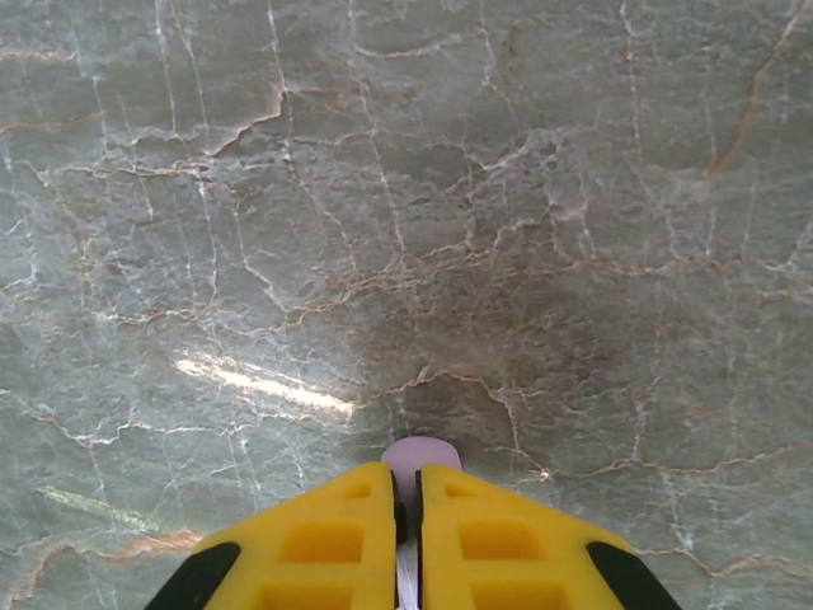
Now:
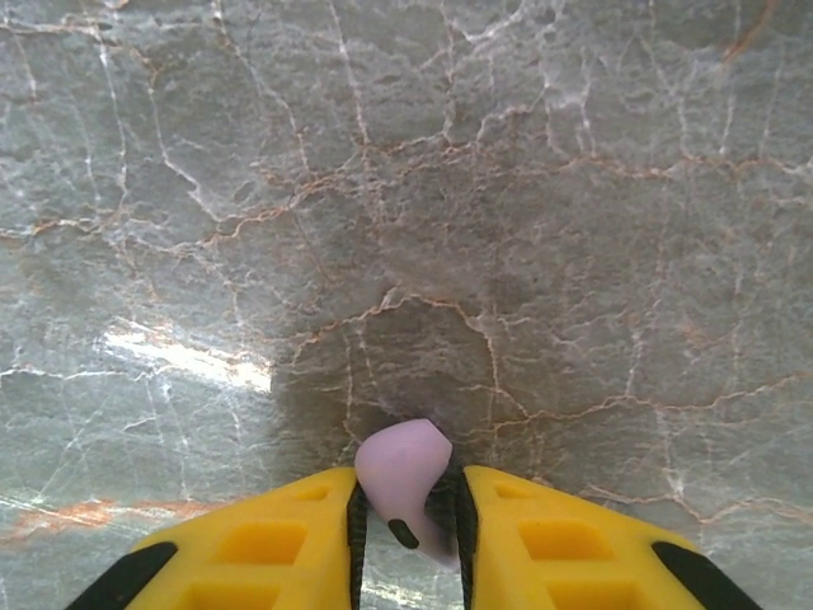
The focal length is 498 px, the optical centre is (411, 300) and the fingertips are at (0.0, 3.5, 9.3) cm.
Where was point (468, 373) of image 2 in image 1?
[491, 436]
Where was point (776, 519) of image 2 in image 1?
[785, 576]
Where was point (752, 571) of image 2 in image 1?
out of view
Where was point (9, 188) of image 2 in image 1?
[130, 287]
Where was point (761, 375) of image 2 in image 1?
[759, 444]
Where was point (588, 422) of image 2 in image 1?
[600, 481]
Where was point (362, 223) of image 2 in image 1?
[401, 313]
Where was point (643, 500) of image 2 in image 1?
[654, 551]
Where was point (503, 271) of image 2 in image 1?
[519, 352]
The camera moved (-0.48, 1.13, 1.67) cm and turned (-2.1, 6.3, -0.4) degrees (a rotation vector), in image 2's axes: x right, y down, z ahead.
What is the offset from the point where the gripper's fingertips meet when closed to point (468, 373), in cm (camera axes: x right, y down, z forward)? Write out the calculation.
Same point in image 1: (491, 436)
Lens distortion: small
Without the rotation = (491, 436) rotated by (2.1, -6.3, 0.4) degrees = (434, 415)
Parallax in y = 415 - 373 = 42 px
Pixels from centre = 415 - 300 = 115 px
Depth = (focal length × move down - pixels from centre × move ahead) / parallax = (498 × 1.13 - 115 × 1.67) / 42 = (562.74 - 192.05) / 42 = 370.69 / 42 = 8.8 cm
Right of the camera = (x - centre x) × depth / focal length = (468 - 411) × 8.8 / 498 = 1.0 cm
Down from the camera = (y - centre y) × depth / focal length = (373 - 300) × 8.8 / 498 = 1.3 cm
Offset = (right, down, depth) - fingertips = (1.0, 1.3, 8.8) - (0.0, 3.5, 9.3) = (1.0, -2.2, -0.5) cm
If I closed now, would that point be between the fingertips? no
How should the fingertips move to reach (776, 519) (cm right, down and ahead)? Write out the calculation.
Same point in image 1: (785, 576)
Lens distortion: small
Without the rotation = (785, 576) rotated by (2.1, -6.3, 0.4) degrees = (698, 537)
Parallax in x = 698 - 776 = -78 px
Pixels from centre = 698 - 411 = 287 px
Depth = (focal length × move right - pixels from centre × move ahead) / parallax = (498 × (-0.48) - 287 × 1.67) / (-78) = (-239.04 - 479.29) / (-78) = -718.33 / (-78) = 9.2 cm
Right of the camera = (x - centre x) × depth / focal length = (776 - 411) × 9.2 / 498 = 6.7 cm
Down from the camera = (y - centre y) × depth / focal length = (519 - 300) × 9.2 / 498 = 4.0 cm
Offset = (right, down, depth) - fingertips = (6.7, 4.0, 9.2) - (0.0, 3.5, 9.3) = (6.7, 0.5, -0.1) cm
If I closed now, would that point be between the fingertips? no
